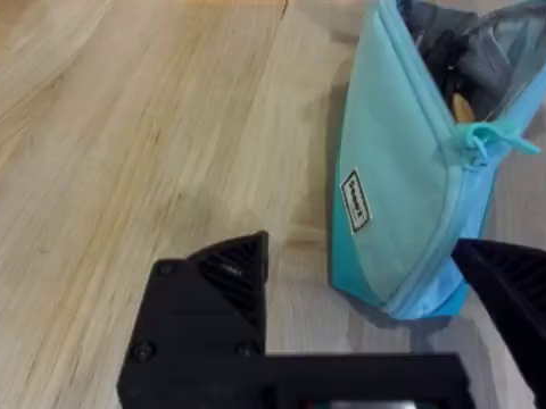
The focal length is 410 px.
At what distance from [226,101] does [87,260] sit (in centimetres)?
14.7

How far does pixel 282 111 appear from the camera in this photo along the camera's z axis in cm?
30.8

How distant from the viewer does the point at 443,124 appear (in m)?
0.19

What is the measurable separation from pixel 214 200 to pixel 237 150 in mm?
42

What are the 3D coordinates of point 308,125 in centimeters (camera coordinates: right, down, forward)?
(2.6, -5.8, 30.4)

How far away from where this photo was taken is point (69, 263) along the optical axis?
0.24 metres

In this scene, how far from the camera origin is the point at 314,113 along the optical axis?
1.018 feet

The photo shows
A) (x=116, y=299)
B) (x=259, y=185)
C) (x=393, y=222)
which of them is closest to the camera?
(x=393, y=222)

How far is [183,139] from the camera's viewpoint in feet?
0.94

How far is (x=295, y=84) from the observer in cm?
32.2

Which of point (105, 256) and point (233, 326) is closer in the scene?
point (233, 326)

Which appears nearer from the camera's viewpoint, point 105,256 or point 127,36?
point 105,256

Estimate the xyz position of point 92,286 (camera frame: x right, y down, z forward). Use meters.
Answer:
(-0.101, 0.046, 0.232)

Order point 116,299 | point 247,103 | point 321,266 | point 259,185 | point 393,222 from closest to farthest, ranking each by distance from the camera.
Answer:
point 393,222
point 116,299
point 321,266
point 259,185
point 247,103

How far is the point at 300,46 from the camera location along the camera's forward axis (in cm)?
34.4

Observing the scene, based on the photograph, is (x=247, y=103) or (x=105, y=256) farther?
(x=247, y=103)

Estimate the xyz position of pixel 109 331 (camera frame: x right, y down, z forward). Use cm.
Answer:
(-8.7, 6.8, 22.2)

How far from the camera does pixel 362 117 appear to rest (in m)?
0.23

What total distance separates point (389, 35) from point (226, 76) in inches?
5.51

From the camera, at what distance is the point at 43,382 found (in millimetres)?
207

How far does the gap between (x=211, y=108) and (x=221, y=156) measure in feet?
0.14

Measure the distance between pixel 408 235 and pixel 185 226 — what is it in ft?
0.43

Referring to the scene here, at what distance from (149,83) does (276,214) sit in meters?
0.14
